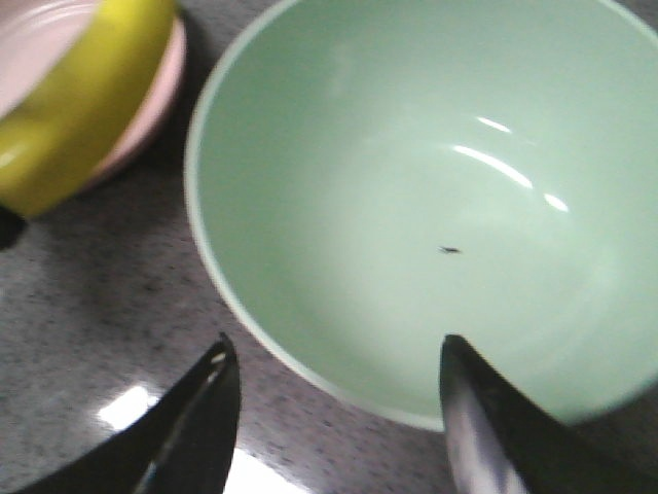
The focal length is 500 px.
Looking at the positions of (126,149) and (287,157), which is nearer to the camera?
(287,157)

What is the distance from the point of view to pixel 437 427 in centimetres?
16.2

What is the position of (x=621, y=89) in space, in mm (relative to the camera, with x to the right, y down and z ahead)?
(117, -60, 206)

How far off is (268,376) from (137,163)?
0.550ft

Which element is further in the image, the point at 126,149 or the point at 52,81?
the point at 126,149

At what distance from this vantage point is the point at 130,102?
0.668 ft

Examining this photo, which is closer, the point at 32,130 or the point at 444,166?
the point at 32,130

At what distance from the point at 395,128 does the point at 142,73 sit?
131 millimetres

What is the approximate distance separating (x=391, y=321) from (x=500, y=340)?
5.0cm

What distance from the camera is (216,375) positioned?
0.097 m

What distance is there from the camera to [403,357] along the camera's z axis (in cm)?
22.7

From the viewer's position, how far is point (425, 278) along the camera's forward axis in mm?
252

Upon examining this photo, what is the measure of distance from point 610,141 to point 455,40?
85 millimetres

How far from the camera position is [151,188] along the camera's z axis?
321mm

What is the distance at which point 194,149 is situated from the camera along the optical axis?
8.17 inches

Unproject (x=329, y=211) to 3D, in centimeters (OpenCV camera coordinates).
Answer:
(-0.2, -1.3, 26.6)

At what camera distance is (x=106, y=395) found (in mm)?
269

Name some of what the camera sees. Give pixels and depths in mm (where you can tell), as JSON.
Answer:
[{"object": "pink plate", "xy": [165, 83]}, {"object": "banana", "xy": [82, 103], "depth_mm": 194}]
